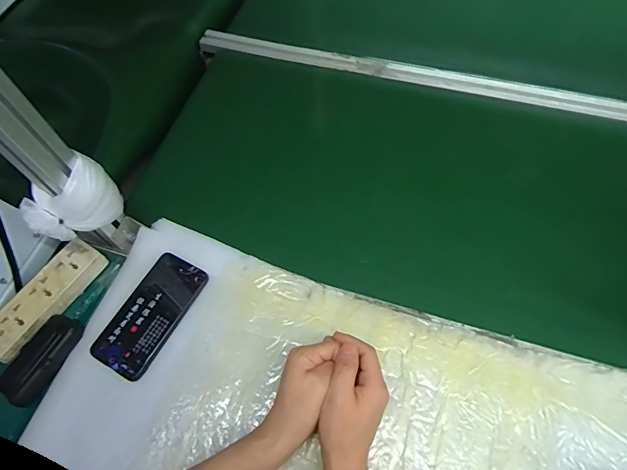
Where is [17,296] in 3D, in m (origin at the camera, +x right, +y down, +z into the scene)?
(-0.387, 0.081, 0.540)

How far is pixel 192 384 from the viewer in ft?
1.648

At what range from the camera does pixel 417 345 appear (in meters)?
0.508

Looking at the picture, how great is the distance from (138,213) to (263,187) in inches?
8.76

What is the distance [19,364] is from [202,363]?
0.222 metres

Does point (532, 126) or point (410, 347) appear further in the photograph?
point (532, 126)

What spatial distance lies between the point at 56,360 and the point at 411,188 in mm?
637

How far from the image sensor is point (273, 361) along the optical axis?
1.663 ft

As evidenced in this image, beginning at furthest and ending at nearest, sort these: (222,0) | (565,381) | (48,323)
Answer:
(222,0) → (48,323) → (565,381)

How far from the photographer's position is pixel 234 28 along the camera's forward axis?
2.823ft

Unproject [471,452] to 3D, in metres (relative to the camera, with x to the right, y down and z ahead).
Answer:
(0.171, 0.235, 0.454)

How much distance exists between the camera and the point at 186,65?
0.795 meters

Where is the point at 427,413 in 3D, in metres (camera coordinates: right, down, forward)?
(0.129, 0.202, 0.474)

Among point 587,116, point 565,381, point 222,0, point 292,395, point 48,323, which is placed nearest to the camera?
point 292,395

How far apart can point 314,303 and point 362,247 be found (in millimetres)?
317

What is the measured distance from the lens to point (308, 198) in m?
0.806

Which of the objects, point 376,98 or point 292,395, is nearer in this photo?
point 292,395

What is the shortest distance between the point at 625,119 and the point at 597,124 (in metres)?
0.038

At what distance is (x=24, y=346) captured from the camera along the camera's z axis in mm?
521

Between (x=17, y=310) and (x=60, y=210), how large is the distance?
0.174 metres

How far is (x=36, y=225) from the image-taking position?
0.475 m

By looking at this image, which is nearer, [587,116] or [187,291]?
[187,291]

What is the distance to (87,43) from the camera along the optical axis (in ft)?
2.636
